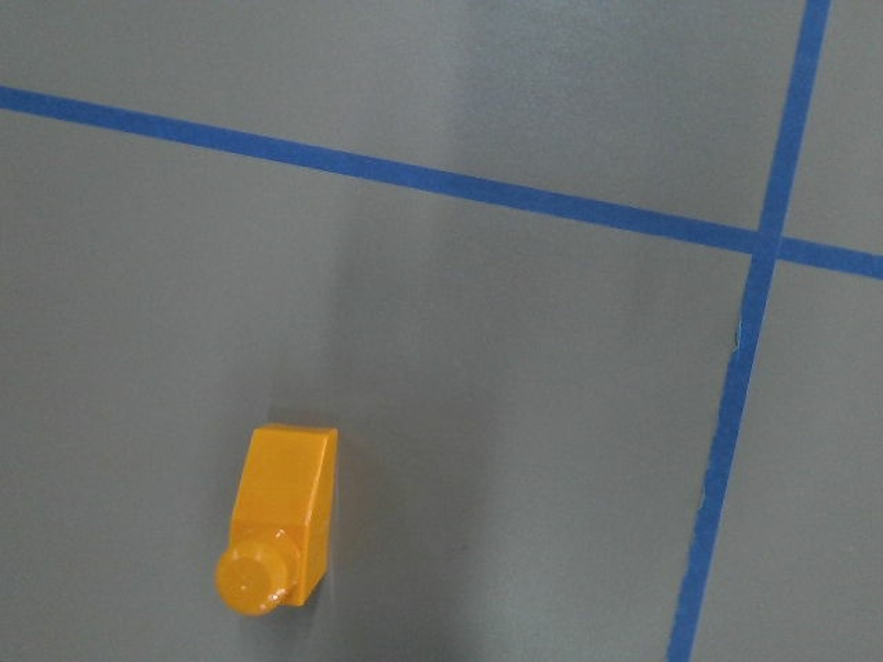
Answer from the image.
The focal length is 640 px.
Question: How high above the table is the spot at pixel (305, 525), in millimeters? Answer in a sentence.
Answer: Measured up from the table, the spot at pixel (305, 525) is at 35 millimetres.

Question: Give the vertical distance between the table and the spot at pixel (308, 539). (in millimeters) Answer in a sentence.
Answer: The spot at pixel (308, 539) is 33 millimetres above the table.

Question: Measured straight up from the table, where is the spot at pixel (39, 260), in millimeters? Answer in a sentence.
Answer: Relative to the table, the height of the spot at pixel (39, 260) is 0 millimetres.

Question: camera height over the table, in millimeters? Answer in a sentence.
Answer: The lens's height over the table is 277 millimetres.

